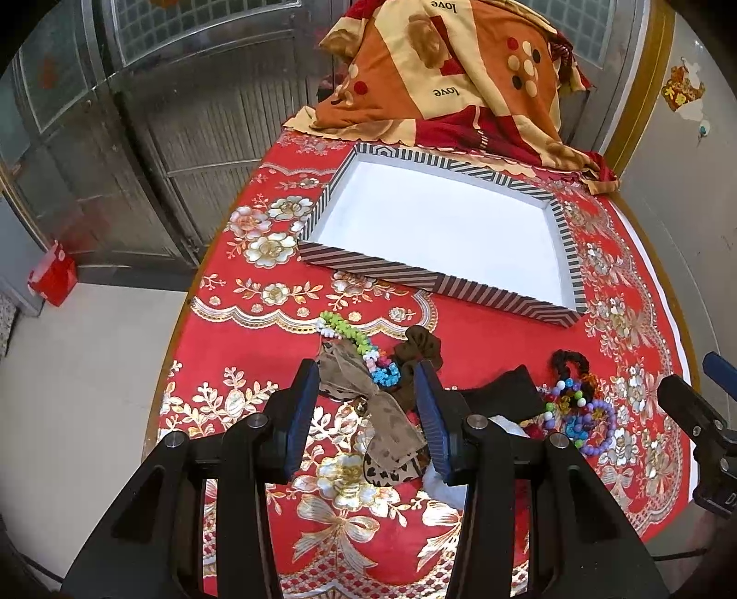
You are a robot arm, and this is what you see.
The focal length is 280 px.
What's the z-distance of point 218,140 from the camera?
0.75 meters
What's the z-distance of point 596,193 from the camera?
0.44 meters
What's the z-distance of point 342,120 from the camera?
0.48 meters
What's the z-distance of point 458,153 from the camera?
0.46 meters
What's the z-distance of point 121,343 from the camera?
1.10 meters
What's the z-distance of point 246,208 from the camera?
0.35 meters
